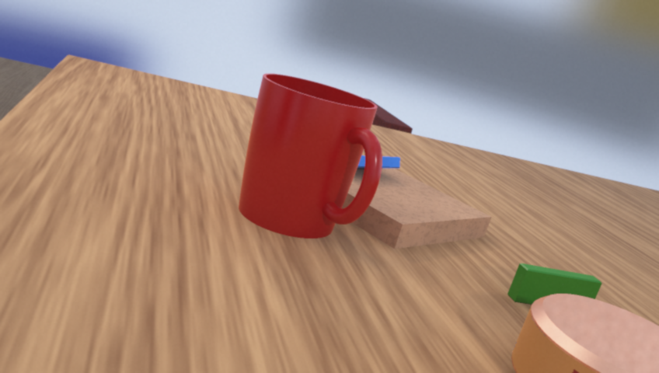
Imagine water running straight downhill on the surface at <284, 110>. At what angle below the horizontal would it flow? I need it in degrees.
89
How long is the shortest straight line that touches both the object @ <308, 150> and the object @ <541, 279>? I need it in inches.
4.1
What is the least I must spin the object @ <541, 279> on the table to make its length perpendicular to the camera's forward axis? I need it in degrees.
13
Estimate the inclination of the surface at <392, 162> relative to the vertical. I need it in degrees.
20
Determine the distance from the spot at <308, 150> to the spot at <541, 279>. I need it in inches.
6.5
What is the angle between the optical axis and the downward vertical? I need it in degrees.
74
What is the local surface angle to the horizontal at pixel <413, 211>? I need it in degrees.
0
